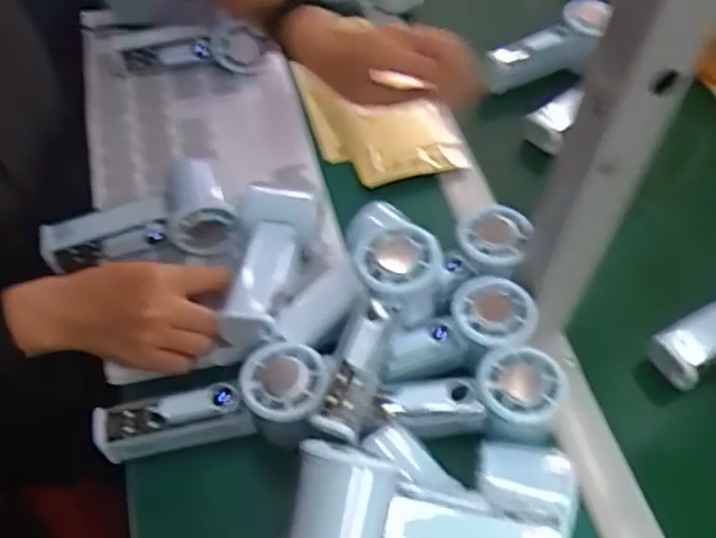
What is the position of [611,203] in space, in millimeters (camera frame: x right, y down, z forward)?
(160, -41, 438)

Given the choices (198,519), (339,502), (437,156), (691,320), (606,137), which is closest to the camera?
(339,502)

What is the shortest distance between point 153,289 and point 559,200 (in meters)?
0.284

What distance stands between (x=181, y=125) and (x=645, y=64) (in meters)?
0.451

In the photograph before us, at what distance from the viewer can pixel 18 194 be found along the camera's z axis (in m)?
0.558

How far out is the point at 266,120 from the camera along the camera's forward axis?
0.779 meters

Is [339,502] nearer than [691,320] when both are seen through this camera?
Yes

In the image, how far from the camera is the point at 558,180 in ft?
1.482

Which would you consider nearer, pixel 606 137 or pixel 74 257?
pixel 606 137

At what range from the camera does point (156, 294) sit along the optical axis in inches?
19.01

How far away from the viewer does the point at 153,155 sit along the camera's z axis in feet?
2.153

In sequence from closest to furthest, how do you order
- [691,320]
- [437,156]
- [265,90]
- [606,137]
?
[606,137]
[691,320]
[437,156]
[265,90]

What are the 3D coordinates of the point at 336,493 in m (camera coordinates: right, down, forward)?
(-0.011, 0.117, 0.359)

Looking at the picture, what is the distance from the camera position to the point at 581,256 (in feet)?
1.581

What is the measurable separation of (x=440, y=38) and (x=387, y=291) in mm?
227

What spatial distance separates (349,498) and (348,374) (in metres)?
0.096

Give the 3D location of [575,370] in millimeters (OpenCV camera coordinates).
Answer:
(171, 80, 542)

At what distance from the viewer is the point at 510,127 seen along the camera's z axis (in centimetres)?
75.2

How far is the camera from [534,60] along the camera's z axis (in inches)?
29.56

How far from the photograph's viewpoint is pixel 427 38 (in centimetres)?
56.0

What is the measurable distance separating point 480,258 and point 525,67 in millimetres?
319

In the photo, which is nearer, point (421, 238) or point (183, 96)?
point (421, 238)

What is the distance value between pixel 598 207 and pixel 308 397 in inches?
8.75
